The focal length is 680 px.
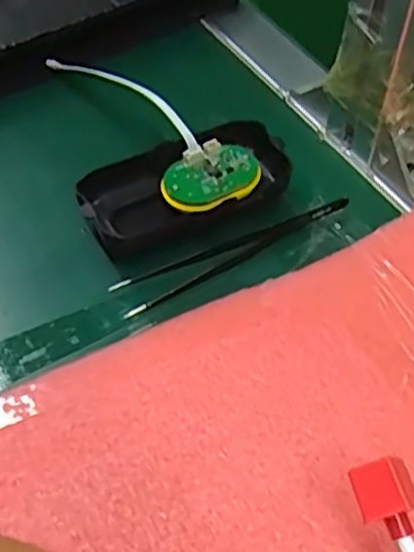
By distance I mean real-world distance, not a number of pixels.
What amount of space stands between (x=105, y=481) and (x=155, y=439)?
0.026 m

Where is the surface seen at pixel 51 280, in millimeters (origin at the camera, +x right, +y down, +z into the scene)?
(-78, 2, 342)

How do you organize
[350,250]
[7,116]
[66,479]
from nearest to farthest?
[66,479] < [350,250] < [7,116]

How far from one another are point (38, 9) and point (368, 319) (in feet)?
0.928

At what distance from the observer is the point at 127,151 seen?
369 mm

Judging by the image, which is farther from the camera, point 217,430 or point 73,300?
point 73,300

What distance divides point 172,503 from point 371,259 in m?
0.155

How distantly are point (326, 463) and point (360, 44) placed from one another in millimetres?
213

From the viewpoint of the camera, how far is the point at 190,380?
11.75 inches

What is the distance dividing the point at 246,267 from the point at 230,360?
0.063 meters

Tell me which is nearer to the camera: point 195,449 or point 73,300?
point 195,449

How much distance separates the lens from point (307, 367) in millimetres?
304

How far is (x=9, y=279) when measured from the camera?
34.3 centimetres

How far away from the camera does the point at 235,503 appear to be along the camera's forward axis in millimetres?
267

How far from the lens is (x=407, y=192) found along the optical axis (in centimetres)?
37.7

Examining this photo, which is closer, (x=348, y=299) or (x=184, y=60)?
(x=348, y=299)

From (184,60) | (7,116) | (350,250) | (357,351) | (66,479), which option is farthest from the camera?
(184,60)

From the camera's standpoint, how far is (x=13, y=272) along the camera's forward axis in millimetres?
345

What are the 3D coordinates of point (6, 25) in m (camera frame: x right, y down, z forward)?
(-0.124, -0.155, 0.420)

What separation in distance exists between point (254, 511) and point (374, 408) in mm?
68

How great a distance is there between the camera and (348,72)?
367 mm

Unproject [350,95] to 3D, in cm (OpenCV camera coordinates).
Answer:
(7.9, -9.9, 37.5)

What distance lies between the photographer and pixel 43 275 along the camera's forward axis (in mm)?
343
